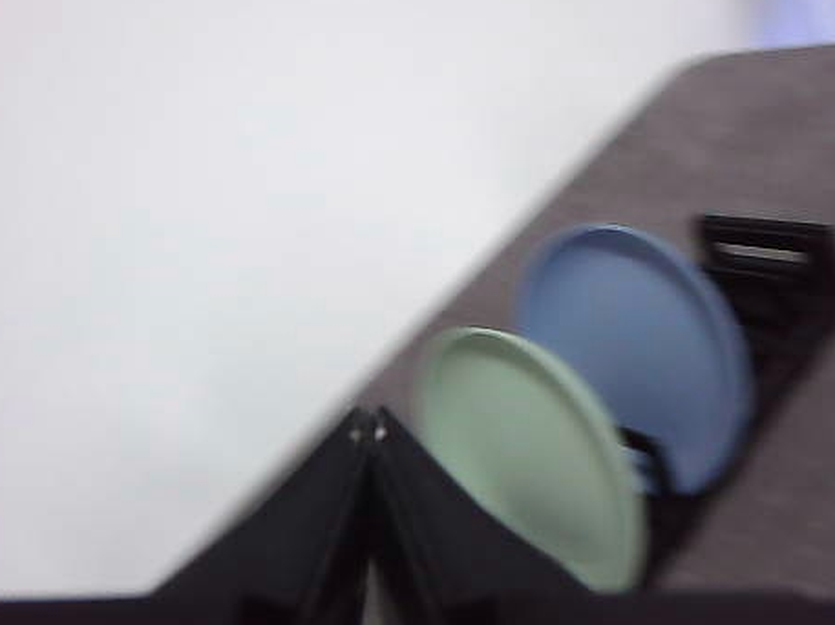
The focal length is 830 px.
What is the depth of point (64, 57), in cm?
70.6
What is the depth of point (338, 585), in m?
0.099
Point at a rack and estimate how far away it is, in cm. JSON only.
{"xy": [775, 276], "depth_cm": 66.2}
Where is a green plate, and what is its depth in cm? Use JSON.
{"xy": [538, 459], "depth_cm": 54.6}
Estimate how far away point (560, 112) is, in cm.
105.3
